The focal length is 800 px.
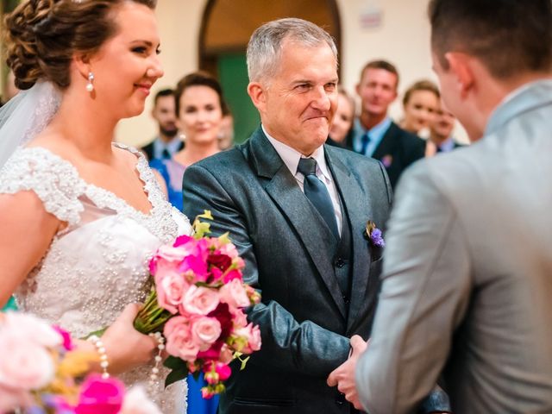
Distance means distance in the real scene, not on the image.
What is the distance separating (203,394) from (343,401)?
59 centimetres

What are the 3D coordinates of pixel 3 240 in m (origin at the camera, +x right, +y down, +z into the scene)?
(-0.66, 0.08, 1.92)

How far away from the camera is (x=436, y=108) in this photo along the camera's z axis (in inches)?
256

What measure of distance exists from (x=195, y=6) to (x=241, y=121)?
1.52 m

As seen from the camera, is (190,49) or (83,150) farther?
(190,49)

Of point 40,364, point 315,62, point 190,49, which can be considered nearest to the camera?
point 40,364

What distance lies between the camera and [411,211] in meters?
1.48

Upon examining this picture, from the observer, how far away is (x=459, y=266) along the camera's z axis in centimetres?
145

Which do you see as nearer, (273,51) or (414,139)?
(273,51)

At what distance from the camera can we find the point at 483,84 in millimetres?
1570

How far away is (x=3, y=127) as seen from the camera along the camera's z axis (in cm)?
227

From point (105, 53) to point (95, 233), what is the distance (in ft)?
1.61

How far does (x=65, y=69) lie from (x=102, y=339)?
29.5 inches

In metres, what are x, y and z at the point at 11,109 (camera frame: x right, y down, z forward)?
(-0.77, -0.28, 2.31)

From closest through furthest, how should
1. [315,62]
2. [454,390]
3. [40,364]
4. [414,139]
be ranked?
[40,364] → [454,390] → [315,62] → [414,139]

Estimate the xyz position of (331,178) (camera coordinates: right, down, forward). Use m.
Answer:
(0.18, -0.09, 2.63)

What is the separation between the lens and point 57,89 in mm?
2238

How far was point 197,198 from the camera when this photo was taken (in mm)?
2514

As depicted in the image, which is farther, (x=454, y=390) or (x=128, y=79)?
(x=128, y=79)

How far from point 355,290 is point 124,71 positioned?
945 mm

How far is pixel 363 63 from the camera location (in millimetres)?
8586

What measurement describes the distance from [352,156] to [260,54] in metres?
0.47

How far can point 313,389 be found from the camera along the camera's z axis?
241 centimetres
